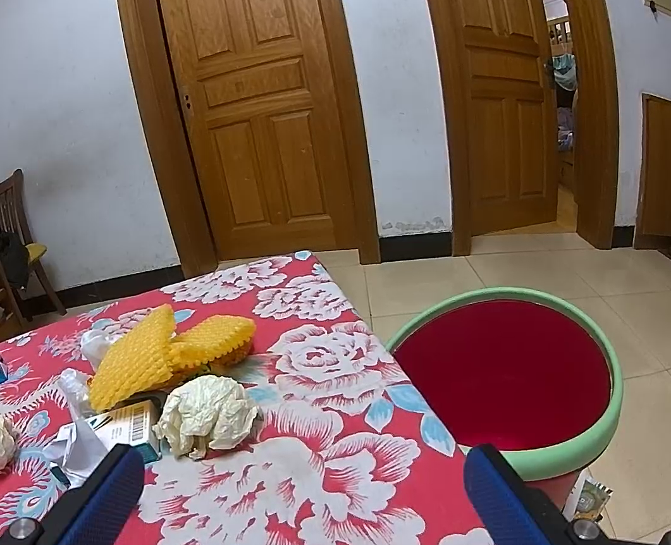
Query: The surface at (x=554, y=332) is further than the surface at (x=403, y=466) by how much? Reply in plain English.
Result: The gap is 0.17 metres.
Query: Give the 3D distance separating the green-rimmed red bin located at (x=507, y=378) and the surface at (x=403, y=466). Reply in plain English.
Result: That's roughly 0.29 metres.
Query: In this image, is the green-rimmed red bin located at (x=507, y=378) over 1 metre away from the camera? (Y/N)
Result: N
